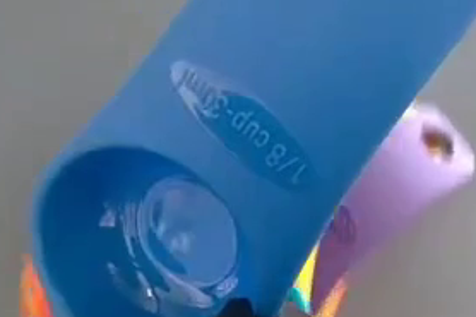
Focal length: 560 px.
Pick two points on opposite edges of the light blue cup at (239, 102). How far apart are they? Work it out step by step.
Actual size ~ 4.3 cm
Edges: (157, 46), (352, 180)
Size in the image = sqrt((352 - 157)**2 + (180 - 46)**2) = 237 px
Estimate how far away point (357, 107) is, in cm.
9.4
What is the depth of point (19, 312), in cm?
19.8
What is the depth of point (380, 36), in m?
0.093
